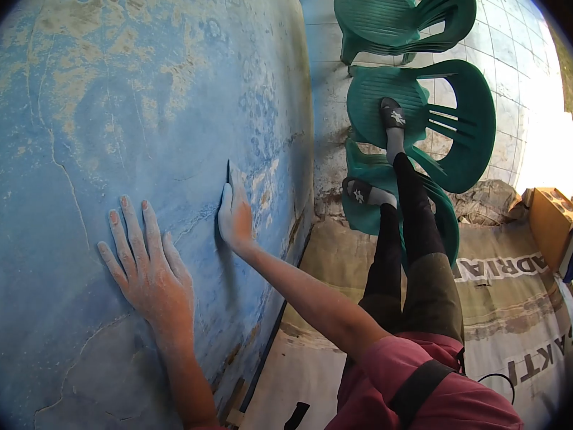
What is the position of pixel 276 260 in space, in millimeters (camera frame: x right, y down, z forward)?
(-18, 77, 370)

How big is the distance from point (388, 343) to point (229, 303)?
0.406 meters

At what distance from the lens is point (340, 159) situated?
1.570 meters

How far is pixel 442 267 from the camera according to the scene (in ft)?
1.343

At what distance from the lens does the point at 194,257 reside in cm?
36.9

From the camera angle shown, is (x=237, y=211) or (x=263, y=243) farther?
(x=263, y=243)

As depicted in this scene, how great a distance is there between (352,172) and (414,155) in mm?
313

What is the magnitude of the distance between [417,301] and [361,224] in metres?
0.714

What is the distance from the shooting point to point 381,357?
0.201 m

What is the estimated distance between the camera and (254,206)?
621 mm

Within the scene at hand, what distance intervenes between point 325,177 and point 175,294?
1.565 metres

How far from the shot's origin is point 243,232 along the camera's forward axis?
0.403 metres

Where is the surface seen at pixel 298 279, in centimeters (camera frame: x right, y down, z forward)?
(2.0, 10.3, 34.3)

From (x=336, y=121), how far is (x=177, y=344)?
156.2 centimetres

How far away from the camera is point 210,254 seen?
1.379 feet

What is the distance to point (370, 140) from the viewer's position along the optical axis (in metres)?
0.871

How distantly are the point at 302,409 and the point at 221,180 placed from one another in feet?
1.598

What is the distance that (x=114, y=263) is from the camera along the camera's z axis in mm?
188

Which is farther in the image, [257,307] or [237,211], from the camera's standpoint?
[257,307]

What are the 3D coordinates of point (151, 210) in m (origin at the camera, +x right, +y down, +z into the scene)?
(-0.169, -0.007, 0.241)
